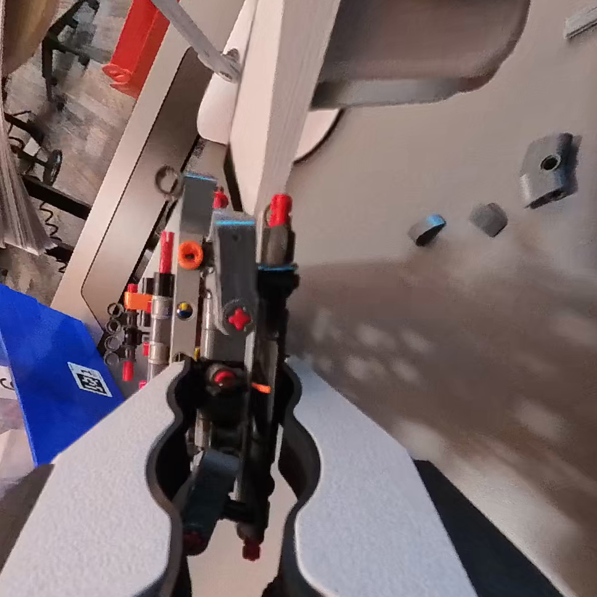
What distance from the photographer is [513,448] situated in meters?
0.19

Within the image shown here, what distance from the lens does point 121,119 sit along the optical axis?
273.0cm

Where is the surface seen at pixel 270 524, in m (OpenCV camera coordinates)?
(-0.015, 0.125, 0.252)

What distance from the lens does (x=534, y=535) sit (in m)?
0.18

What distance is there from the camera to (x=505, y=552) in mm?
73

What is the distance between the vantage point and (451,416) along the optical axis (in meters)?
0.21

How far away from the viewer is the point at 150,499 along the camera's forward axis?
0.251 ft

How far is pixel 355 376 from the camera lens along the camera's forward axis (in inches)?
9.98

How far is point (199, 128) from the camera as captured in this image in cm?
43.8

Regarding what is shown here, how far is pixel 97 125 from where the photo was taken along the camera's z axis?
9.801 feet
